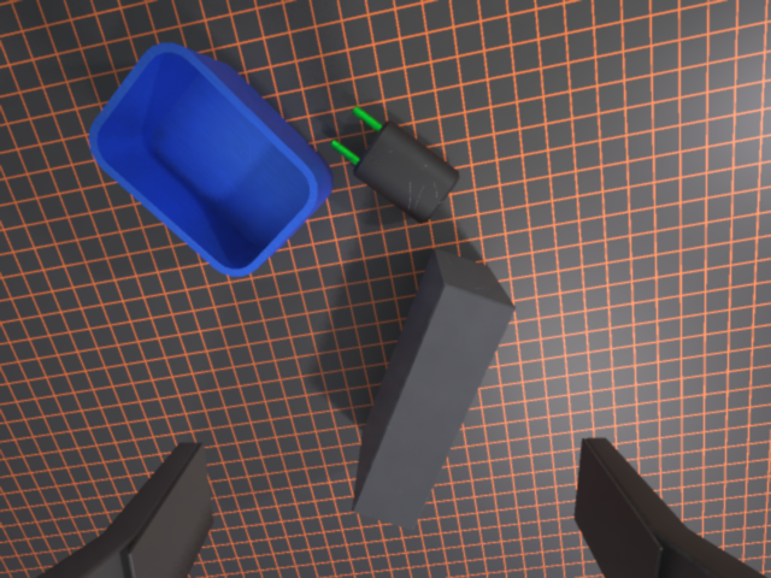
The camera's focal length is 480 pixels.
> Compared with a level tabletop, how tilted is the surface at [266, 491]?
0°.
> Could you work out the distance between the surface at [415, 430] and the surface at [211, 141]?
17.5 centimeters.
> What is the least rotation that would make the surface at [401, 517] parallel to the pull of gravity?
90°.
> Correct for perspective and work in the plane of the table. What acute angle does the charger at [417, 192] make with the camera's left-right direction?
36°.
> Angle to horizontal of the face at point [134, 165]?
90°.
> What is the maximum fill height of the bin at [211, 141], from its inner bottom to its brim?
4.6 centimeters.
